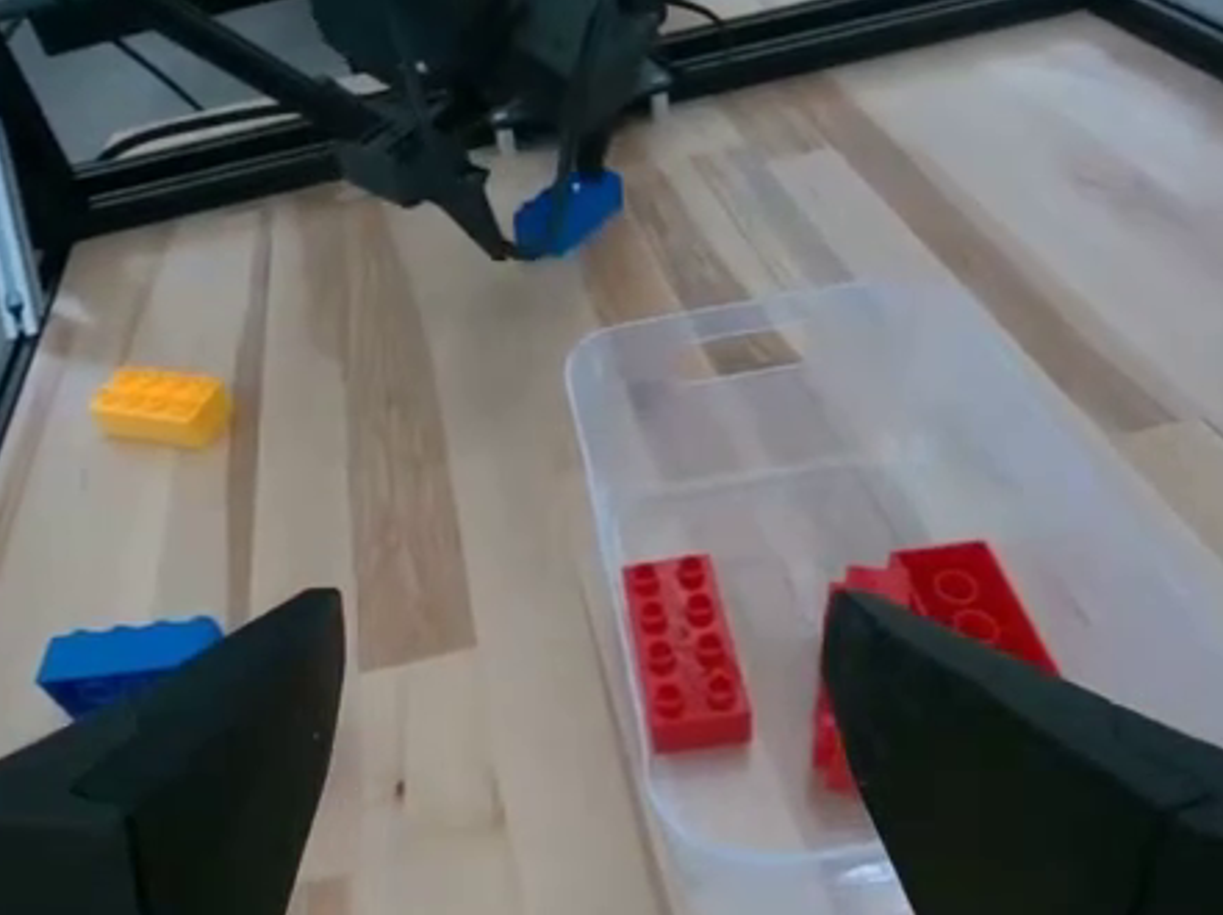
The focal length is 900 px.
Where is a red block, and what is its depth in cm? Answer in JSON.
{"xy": [686, 652], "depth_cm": 29.4}
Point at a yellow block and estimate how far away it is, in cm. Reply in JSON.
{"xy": [167, 406], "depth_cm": 43.8}
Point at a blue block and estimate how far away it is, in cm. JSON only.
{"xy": [98, 664], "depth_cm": 32.0}
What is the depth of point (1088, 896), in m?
0.07
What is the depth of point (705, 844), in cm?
27.1
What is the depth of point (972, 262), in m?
0.45
